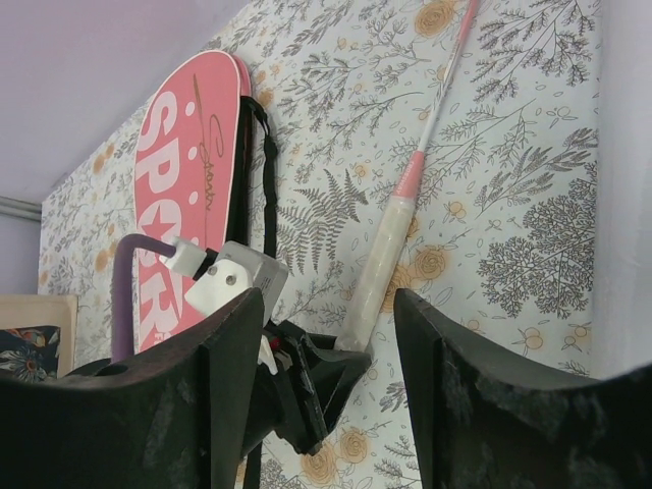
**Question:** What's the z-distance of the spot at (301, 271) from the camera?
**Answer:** I'd estimate 41.7 centimetres.

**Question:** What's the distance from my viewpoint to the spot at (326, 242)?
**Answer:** Looks like 40.4 centimetres.

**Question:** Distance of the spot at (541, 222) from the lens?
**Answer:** Close to 29.6 centimetres.

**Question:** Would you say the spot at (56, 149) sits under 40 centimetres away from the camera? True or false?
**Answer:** false

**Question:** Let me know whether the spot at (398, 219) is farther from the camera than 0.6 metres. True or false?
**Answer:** false

